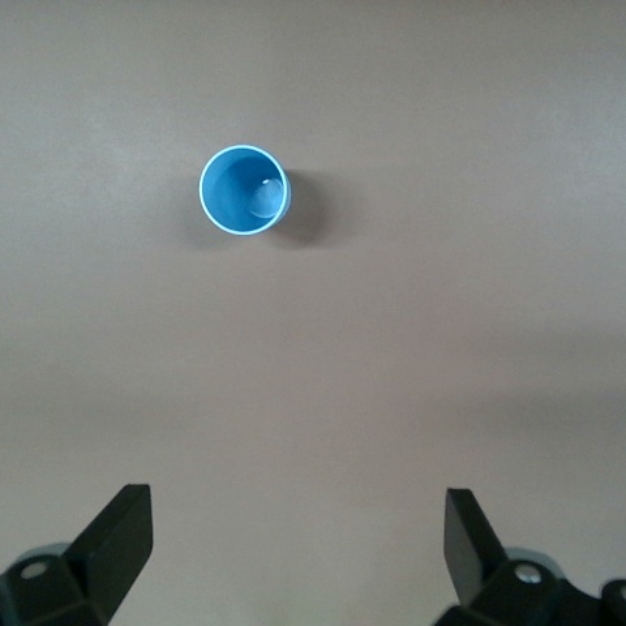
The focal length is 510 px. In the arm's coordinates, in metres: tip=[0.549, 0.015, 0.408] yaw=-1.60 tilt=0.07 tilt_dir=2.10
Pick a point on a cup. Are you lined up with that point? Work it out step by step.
Cup: at (244, 183)
Spot straight below the gripper: (345, 312)
Offset right in the picture ≈ -0.104 m
Offset up in the picture ≈ 0.141 m
Picture right, in the arm's axes = (cos(yaw), sin(yaw)) = (cos(-1.60), sin(-1.60)) = (-0.029, -1.000)
Picture up, in the arm's axes = (-sin(yaw), cos(yaw)) = (1.000, -0.029)
Move = offset right · picture right + offset up · picture up = -0.104 · (-0.029, -1.000) + 0.141 · (1.000, -0.029) = (0.144, 0.100) m
Target = tip + move = (0.549, 0.015) + (0.144, 0.100) = (0.693, 0.115) m
Distance to move = √(0.144² + 0.100²) = 0.175 m
Lined up (within 0.02 m)? 0.175 ≥ 0.02, so no
